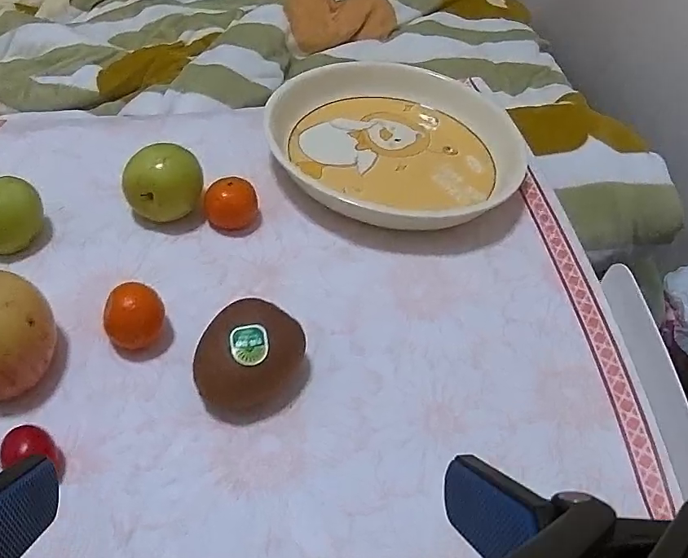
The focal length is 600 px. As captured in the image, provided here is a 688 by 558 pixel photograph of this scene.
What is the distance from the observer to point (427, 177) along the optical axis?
1.505 ft

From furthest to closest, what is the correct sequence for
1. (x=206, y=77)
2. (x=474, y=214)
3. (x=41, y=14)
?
(x=41, y=14) > (x=206, y=77) > (x=474, y=214)

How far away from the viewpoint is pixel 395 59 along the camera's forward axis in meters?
0.98

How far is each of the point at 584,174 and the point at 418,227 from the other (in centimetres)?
36.2

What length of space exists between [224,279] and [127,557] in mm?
184

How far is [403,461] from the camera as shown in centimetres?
31.0

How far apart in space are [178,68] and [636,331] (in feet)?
2.36

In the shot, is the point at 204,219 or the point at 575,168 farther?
the point at 575,168

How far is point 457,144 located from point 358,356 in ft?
0.75

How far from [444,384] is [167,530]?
17.4 centimetres

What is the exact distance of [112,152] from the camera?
454 mm

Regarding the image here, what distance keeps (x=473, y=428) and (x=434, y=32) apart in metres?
0.88

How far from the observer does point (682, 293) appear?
0.81 meters

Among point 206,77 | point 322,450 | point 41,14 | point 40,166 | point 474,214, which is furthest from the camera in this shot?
point 41,14

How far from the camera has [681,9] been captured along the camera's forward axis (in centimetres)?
83.5

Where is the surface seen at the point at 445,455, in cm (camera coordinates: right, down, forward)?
(5.6, 9.3, 31.5)

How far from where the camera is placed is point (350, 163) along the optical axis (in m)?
0.46

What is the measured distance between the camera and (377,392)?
13.28 inches

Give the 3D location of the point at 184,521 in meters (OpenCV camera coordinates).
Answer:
(-0.075, 0.119, 0.273)

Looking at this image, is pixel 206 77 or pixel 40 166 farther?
pixel 206 77

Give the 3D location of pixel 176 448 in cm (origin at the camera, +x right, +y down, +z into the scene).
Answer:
(-8.6, 8.8, 30.0)

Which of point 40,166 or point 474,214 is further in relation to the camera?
point 40,166

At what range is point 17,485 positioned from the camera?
3.84 inches
